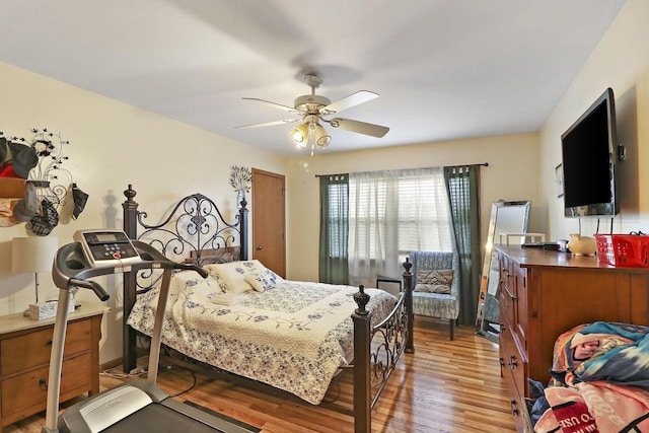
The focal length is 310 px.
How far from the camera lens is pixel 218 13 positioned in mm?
1751

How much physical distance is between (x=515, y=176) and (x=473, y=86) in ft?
6.78

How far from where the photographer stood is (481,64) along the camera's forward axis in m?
2.32

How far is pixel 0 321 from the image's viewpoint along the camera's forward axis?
7.04 ft

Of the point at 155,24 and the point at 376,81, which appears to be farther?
the point at 376,81

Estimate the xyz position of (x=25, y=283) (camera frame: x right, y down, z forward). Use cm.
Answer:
(-235, 53, 244)

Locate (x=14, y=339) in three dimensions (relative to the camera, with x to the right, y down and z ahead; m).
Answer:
(-2.07, 0.82, 2.07)

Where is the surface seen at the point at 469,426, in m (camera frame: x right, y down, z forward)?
(1.01, 1.46, 2.16)

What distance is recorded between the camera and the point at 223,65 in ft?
7.61

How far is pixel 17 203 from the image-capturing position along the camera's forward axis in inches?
91.4

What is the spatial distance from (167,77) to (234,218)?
2.20 metres

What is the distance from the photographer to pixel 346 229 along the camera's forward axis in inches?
202

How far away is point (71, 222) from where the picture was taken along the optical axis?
2.71 meters

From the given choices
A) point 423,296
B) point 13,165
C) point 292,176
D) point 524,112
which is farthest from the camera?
point 292,176

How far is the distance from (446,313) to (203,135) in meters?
3.79

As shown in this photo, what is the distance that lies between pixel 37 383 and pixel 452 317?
3934 millimetres

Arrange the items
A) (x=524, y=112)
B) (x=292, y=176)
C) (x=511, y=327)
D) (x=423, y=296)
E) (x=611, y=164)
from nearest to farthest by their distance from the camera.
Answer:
(x=611, y=164) < (x=511, y=327) < (x=524, y=112) < (x=423, y=296) < (x=292, y=176)

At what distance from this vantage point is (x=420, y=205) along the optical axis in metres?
4.69

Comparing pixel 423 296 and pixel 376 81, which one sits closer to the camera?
pixel 376 81

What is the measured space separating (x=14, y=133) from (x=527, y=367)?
12.3 feet

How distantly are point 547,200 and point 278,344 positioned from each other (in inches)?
140

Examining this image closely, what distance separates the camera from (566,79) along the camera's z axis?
101 inches

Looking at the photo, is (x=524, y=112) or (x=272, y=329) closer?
(x=272, y=329)
